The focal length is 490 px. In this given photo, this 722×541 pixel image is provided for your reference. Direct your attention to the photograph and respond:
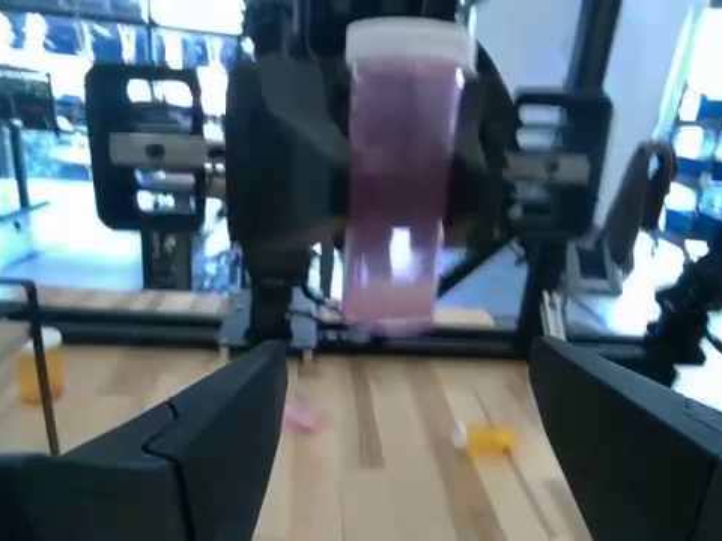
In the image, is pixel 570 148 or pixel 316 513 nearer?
pixel 570 148

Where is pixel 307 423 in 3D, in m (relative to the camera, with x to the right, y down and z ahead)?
(-0.056, 0.161, 0.511)

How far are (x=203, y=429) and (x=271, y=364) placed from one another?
2.7 centimetres

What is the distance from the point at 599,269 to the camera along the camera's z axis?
7.247 ft

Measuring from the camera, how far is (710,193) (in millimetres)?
3652

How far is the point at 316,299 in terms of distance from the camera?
70.6cm

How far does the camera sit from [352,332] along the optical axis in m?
0.674

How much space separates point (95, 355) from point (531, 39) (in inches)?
147.31

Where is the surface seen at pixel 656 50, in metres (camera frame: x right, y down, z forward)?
(2.137, -1.593, 3.496)

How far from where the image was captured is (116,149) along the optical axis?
6.24 inches

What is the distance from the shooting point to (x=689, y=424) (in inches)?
2.54

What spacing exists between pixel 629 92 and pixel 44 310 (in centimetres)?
403.4

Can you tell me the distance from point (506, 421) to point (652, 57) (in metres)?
3.943

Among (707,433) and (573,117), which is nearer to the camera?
(707,433)

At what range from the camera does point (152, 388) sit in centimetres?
54.3

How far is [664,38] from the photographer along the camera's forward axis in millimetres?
3471

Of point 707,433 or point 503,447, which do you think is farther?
point 503,447

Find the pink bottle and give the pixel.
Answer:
(402, 187)
